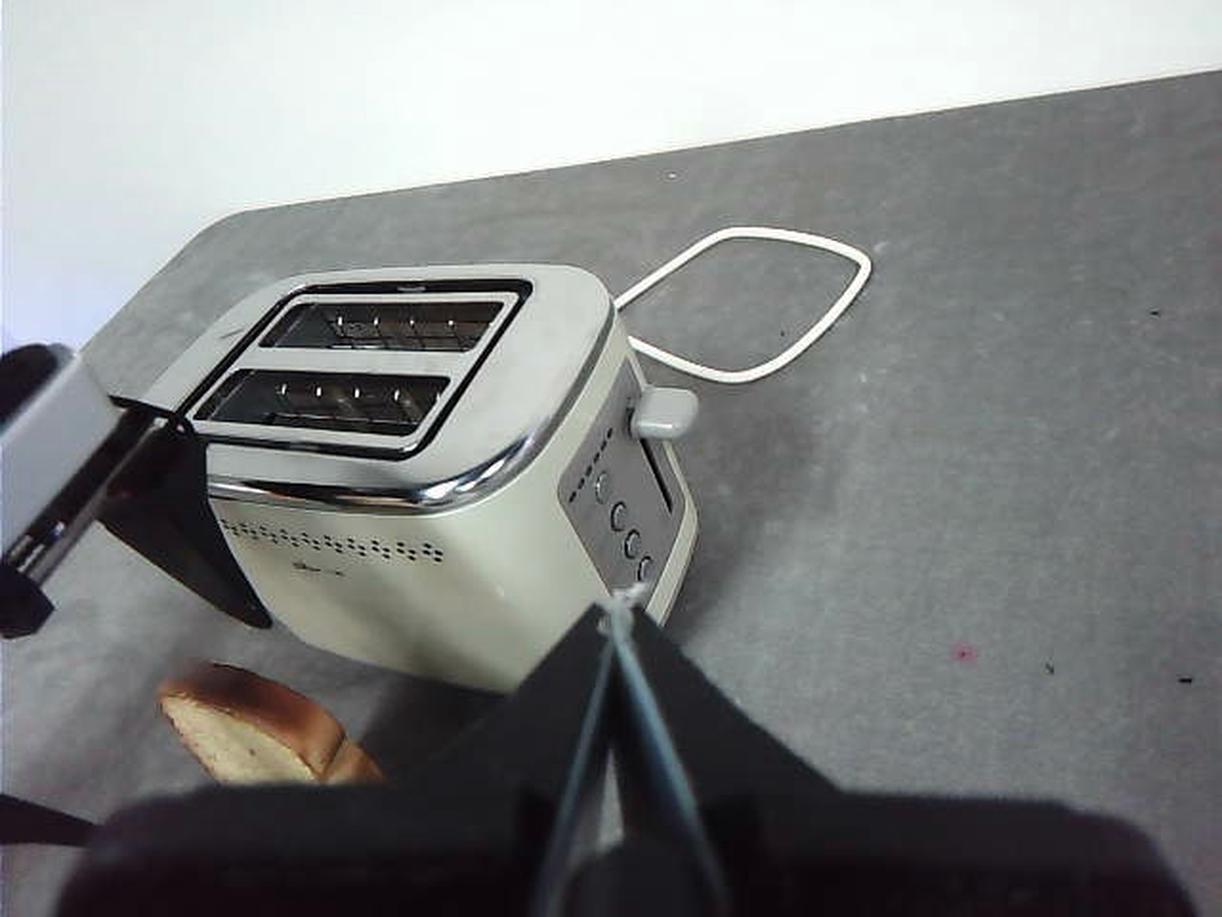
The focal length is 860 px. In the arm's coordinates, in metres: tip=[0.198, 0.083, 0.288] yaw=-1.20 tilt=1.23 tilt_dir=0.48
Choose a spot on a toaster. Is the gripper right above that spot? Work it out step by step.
Toaster: pixel (413, 478)
Going straight down, the gripper lands: below the image
Gap right in the image ≈ -0.111 m
Gap up in the image ≈ 0.158 m
Image right, in the arm's axes = (cos(yaw), sin(yaw)) = (cos(-1.20), sin(-1.20)) = (0.362, -0.932)
Image up, in the arm's axes = (-sin(yaw), cos(yaw)) = (0.932, 0.362)
Move = gap right × image right + gap up × image up = -0.111 × (0.362, -0.932) + 0.158 × (0.932, 0.362) = (0.107, 0.161) m
Target = tip + move = (0.198, 0.083) + (0.107, 0.161) = (0.305, 0.244) m
Length of the move = √(0.107² + 0.161²) = 0.193 m
Lined up (within 0.02 m)? 0.193 ≥ 0.02, so no
